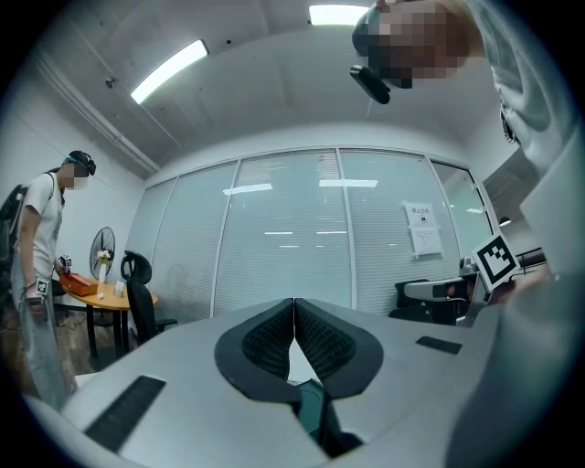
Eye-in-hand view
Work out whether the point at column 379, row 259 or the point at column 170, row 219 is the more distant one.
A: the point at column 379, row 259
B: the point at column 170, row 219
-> B
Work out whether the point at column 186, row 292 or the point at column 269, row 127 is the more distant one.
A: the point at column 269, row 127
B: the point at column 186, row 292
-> A
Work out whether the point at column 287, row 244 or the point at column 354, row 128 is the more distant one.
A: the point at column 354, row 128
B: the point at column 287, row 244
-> A
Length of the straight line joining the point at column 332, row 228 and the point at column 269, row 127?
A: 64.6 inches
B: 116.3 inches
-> A
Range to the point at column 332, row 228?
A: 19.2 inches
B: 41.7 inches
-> B
